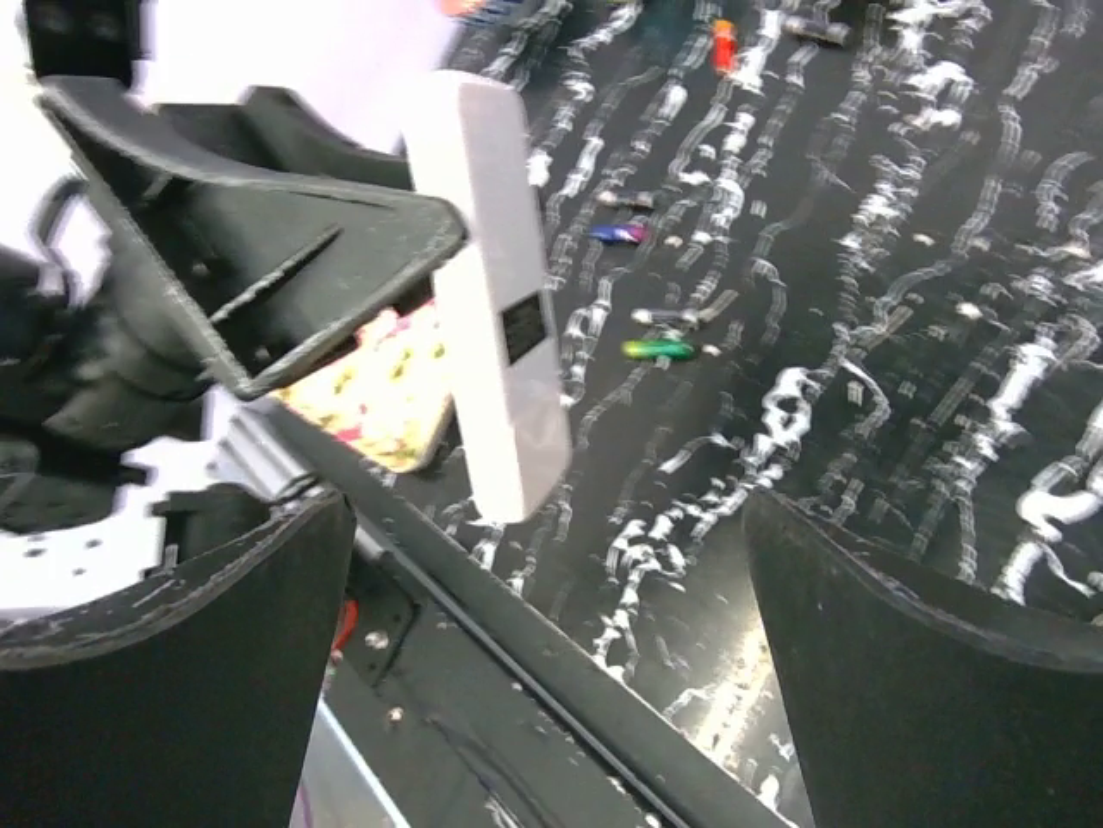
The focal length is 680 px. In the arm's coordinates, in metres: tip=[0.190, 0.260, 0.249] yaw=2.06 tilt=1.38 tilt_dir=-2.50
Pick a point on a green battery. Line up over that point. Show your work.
Green battery: pixel (638, 349)
Spot straight below the gripper: (865, 633)
Error right in the picture ≈ -0.099 m
Error up in the picture ≈ 0.184 m
Picture right, in the arm's axes = (cos(yaw), sin(yaw)) = (cos(2.06), sin(2.06)) = (-0.470, 0.883)
Picture up, in the arm's axes = (-sin(yaw), cos(yaw)) = (-0.883, -0.470)
Move = error right * picture right + error up * picture up = -0.099 * (-0.470, 0.883) + 0.184 * (-0.883, -0.470) = (-0.116, -0.174) m
Target = tip + move = (0.190, 0.260) + (-0.116, -0.174) = (0.074, 0.086) m
Distance to move = sqrt((-0.116)^2 + (-0.174)^2) = 0.209 m
Lined up before the move (within 0.02 m)? 0.209 >= 0.02, so no
